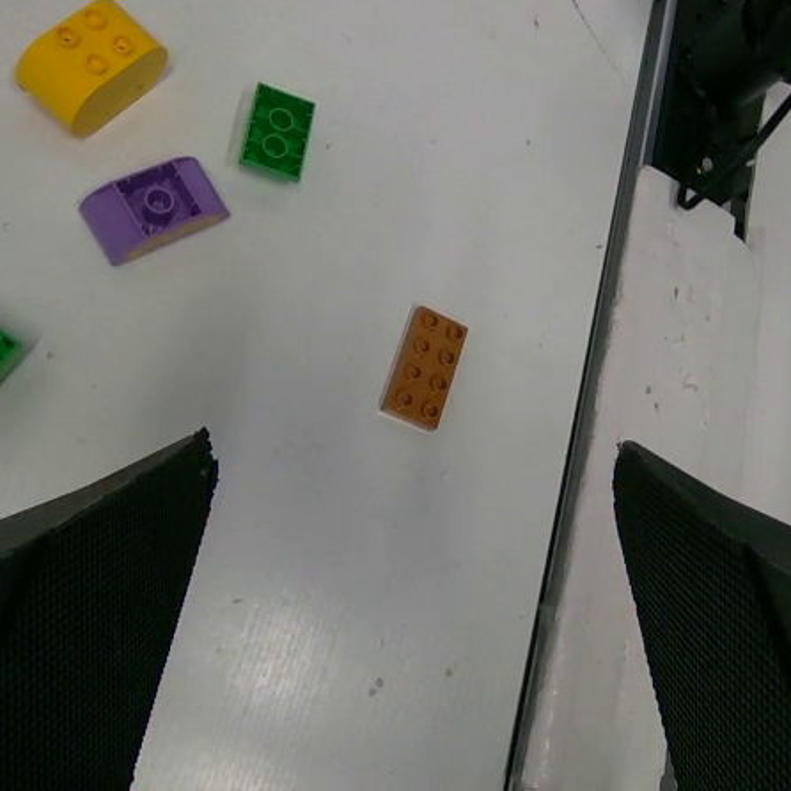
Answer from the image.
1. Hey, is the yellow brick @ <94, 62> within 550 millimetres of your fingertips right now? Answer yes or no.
Yes
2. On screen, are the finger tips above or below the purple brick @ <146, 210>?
Below
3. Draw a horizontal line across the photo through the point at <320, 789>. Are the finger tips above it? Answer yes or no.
Yes
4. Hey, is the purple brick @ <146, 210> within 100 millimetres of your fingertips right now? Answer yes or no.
No
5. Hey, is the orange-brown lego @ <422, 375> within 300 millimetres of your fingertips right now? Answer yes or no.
Yes
